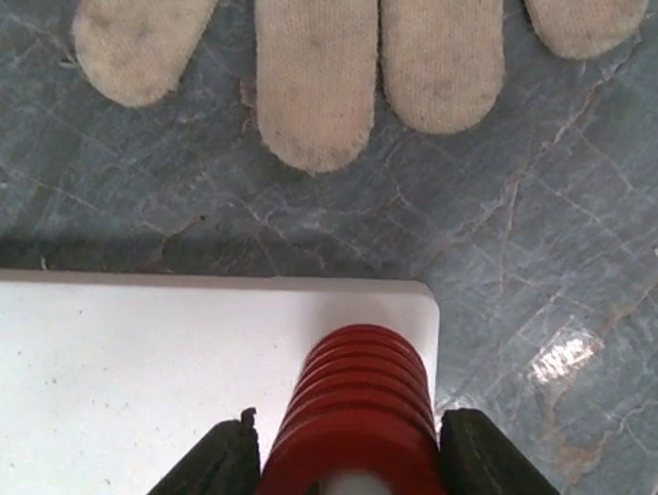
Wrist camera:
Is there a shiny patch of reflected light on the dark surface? Yes, there is
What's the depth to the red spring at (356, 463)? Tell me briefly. That's 8.5cm.
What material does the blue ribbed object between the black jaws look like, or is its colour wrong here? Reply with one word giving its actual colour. Red
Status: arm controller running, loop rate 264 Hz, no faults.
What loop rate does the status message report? 264 Hz
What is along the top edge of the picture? Fingers of a beige knit glove
